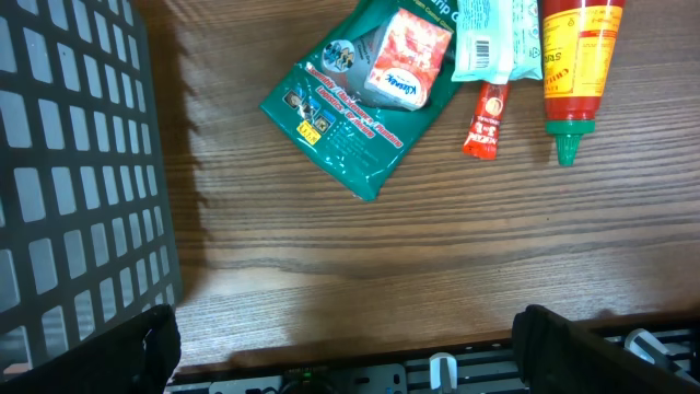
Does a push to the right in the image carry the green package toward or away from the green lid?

toward

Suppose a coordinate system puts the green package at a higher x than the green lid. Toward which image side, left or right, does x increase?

left

